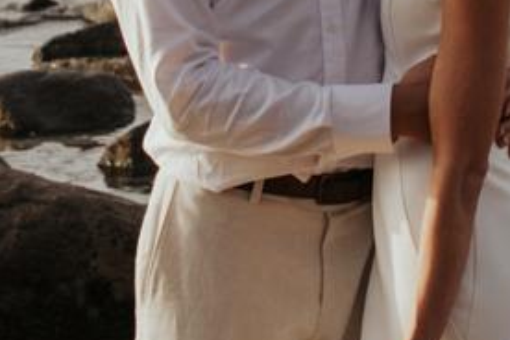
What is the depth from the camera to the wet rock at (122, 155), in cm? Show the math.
Edges: (137, 122), (137, 188)
Actual size across the line of sight: about 34.9 cm
Apparent size = 188 - 122 = 66 px
Focal length: about 2240 px
Depth = focal length * actual size / apparent size = 2240 * 34.9 / 66 = 1184.5 cm
